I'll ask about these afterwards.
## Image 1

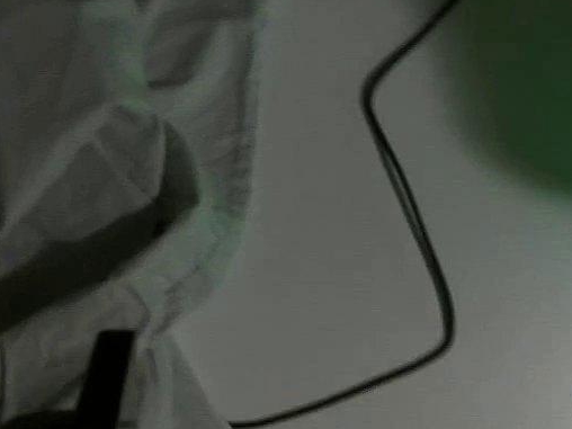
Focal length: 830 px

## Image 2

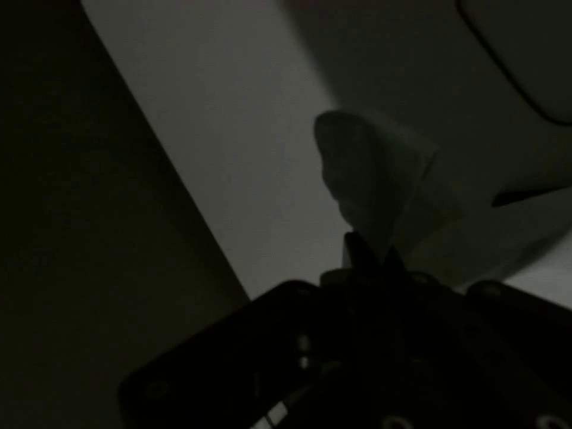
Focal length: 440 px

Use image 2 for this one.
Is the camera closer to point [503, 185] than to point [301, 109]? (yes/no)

yes

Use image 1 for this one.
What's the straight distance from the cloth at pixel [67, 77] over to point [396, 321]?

25.2 cm

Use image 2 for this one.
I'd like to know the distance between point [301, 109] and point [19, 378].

51.7 cm

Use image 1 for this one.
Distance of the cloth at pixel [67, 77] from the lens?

46.5 cm

